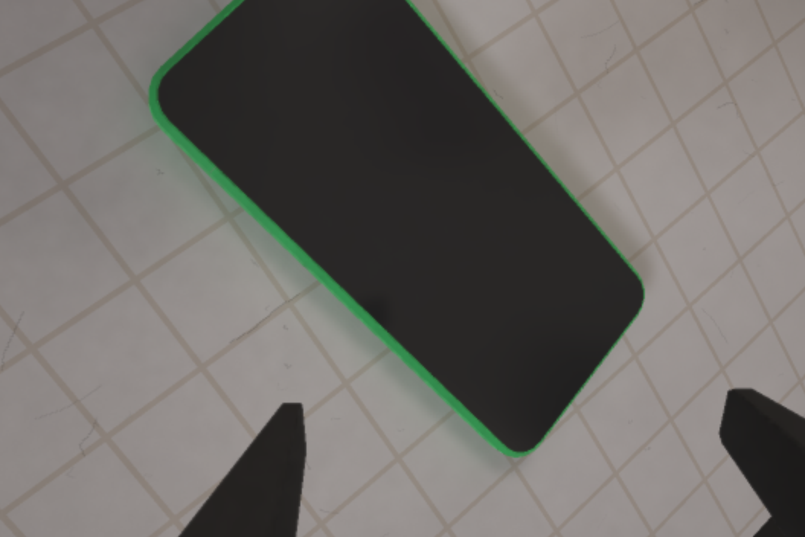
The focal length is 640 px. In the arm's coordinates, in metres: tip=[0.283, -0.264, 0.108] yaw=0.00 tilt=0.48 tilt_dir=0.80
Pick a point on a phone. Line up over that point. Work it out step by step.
Phone: pixel (401, 186)
Going straight down, the gripper lands at: (364, 344)
Gap right in the picture ≈ 0.010 m
Gap up in the picture ≈ 0.042 m
Picture right, in the arm's axes = (cos(yaw), sin(yaw)) = (cos(0.00), sin(0.00)) = (1.000, 0.000)
Picture up, in the arm's axes = (-sin(yaw), cos(yaw)) = (0.000, 1.000)
Move = gap right * picture right + gap up * picture up = 0.010 * (1.000, 0.000) + 0.042 * (0.000, 1.000) = (0.010, 0.042) m
Goal = tip + move = (0.283, -0.264) + (0.010, 0.042) = (0.293, -0.222) m
Distance to move = sqrt(0.010^2 + 0.042^2) = 0.043 m
Lined up before moving (within 0.02 m)? 0.043 >= 0.02, so no
